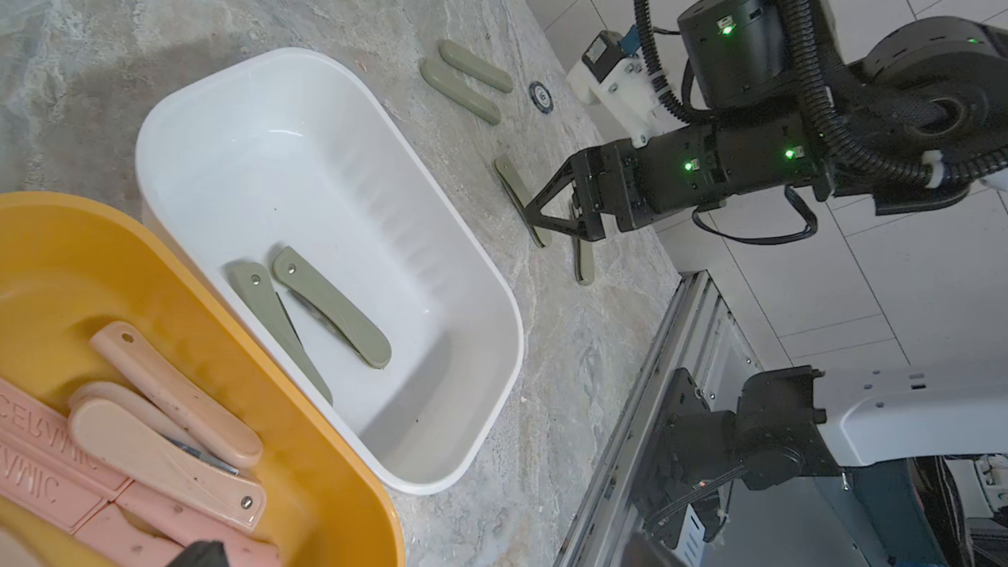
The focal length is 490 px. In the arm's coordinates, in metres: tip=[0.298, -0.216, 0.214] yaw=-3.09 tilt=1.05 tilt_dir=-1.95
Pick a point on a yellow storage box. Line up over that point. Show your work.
Yellow storage box: pixel (354, 502)
Going straight down, the gripper lands at: (195, 532)
Error right in the image ≈ 0.065 m
Error up in the image ≈ 0.012 m
Image right, in the arm's axes = (cos(yaw), sin(yaw)) = (cos(-3.09), sin(-3.09)) = (-0.999, -0.052)
Image up, in the arm's axes = (-sin(yaw), cos(yaw)) = (0.052, -0.999)
Move = error right × image right + error up × image up = 0.065 × (-0.999, -0.052) + 0.012 × (0.052, -0.999) = (-0.064, -0.015) m
Goal = tip + move = (0.298, -0.216) + (-0.064, -0.015) = (0.234, -0.231) m
Length of the move = √((-0.064)² + (-0.015)²) = 0.066 m
Lined up before moving (within 0.02 m)? 0.066 ≥ 0.02, so no
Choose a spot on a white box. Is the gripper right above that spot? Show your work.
White box: pixel (505, 307)
Going straight down, the gripper lands at: (195, 532)
Error right in the image ≈ 0.165 m
Error up in the image ≈ 0.130 m
Image right, in the arm's axes = (cos(yaw), sin(yaw)) = (cos(-3.09), sin(-3.09)) = (-0.999, -0.052)
Image up, in the arm's axes = (-sin(yaw), cos(yaw)) = (0.052, -0.999)
Move = error right × image right + error up × image up = 0.165 × (-0.999, -0.052) + 0.130 × (0.052, -0.999) = (-0.158, -0.138) m
Goal = tip + move = (0.298, -0.216) + (-0.158, -0.138) = (0.140, -0.354) m
Length of the move = √((-0.158)² + (-0.138)²) = 0.210 m
Lined up (within 0.02 m)? 0.210 ≥ 0.02, so no
